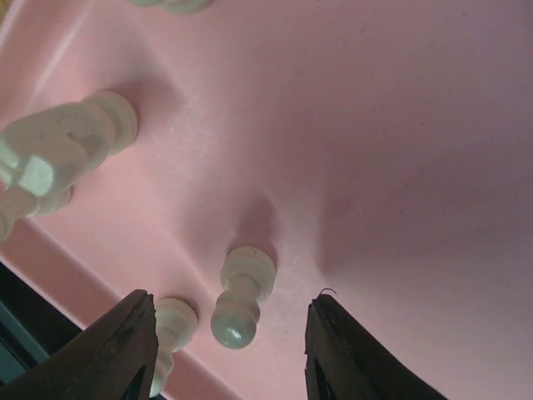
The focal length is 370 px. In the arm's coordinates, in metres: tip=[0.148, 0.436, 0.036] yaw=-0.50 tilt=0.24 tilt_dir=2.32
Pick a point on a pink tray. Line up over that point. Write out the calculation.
Pink tray: at (336, 118)
Where the gripper would land: (234, 313)
Error right in the image ≈ 0.020 m
Error up in the image ≈ 0.049 m
Image right, in the arm's axes = (cos(yaw), sin(yaw)) = (cos(-0.50), sin(-0.50)) = (0.878, -0.479)
Image up, in the arm's axes = (-sin(yaw), cos(yaw)) = (0.479, 0.878)
Move = error right × image right + error up × image up = 0.020 × (0.878, -0.479) + 0.049 × (0.479, 0.878) = (0.041, 0.033) m
New position = tip + move = (0.148, 0.436) + (0.041, 0.033) = (0.189, 0.469) m
Distance to move = √(0.041² + 0.033²) = 0.053 m
Lined up before moving (within 0.02 m)? 0.053 ≥ 0.02, so no
